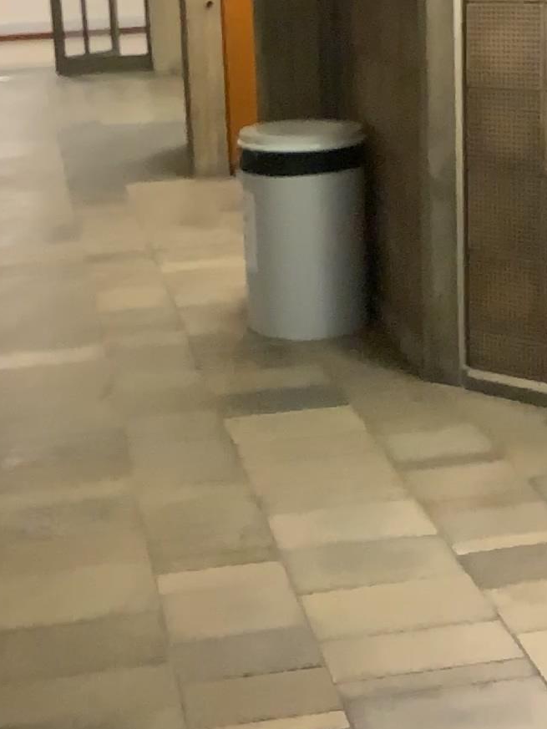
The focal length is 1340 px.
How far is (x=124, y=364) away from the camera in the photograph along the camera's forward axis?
4540 millimetres

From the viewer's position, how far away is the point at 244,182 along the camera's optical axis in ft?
15.3

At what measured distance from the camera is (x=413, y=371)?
14.5ft

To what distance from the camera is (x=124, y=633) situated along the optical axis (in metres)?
2.95

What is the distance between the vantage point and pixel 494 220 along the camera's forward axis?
4.02m

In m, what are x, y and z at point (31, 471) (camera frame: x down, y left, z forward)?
(0.29, 0.67, 3.76)

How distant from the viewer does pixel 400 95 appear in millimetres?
4403

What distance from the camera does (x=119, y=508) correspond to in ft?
11.6

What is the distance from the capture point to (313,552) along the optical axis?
129 inches

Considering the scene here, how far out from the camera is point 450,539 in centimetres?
331

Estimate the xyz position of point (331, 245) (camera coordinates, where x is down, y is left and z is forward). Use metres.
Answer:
(-0.41, -0.20, 4.66)
